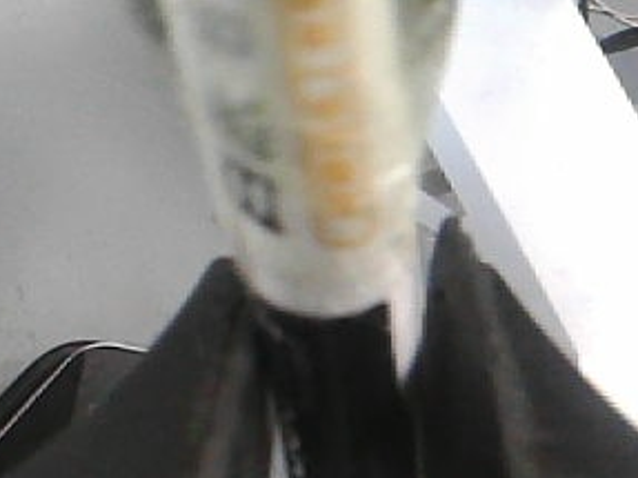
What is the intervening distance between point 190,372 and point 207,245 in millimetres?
1115

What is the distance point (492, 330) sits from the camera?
0.10 m

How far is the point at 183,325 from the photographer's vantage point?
10.3cm

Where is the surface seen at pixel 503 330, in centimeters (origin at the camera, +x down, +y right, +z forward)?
(0.8, 1.7, 10.1)

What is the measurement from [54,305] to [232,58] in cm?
106.7

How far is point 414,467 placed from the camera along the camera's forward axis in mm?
118

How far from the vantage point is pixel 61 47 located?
1191 mm

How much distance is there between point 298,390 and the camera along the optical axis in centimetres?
10.7

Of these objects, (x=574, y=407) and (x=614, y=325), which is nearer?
(x=574, y=407)

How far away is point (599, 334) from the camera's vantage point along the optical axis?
1.673ft

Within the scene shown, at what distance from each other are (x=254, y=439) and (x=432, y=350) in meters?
0.02

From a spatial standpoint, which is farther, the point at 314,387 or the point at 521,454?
the point at 314,387

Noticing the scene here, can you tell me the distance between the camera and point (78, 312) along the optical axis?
3.661ft

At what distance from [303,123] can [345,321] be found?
2.7 cm

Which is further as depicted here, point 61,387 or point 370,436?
point 61,387

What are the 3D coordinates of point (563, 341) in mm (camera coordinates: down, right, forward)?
(47, 113, 511)

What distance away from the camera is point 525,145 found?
471 millimetres

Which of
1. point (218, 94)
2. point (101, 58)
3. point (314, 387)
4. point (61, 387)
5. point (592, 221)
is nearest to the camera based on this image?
point (218, 94)

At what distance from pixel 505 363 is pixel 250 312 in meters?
0.03

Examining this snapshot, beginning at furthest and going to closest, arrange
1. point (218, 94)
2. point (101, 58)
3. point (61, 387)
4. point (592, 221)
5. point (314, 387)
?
point (101, 58) → point (61, 387) → point (592, 221) → point (314, 387) → point (218, 94)

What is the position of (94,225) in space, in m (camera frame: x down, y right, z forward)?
(-0.015, -0.233, 1.150)

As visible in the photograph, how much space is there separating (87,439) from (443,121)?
15.07 inches

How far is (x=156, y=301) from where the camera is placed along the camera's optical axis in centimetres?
115.8
